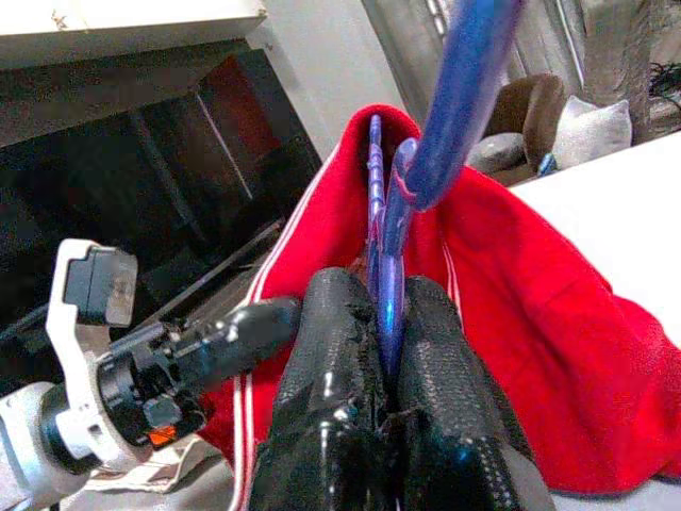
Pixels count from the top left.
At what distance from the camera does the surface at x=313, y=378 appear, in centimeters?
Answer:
Its depth is about 6 centimeters.
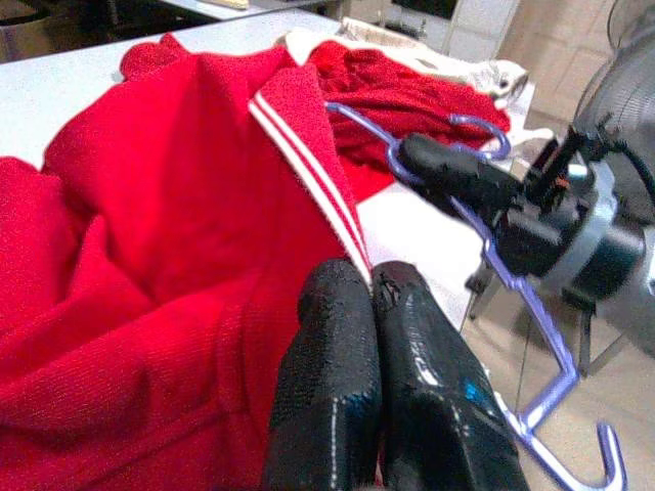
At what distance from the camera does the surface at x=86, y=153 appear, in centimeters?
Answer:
Its depth is about 19 centimeters.
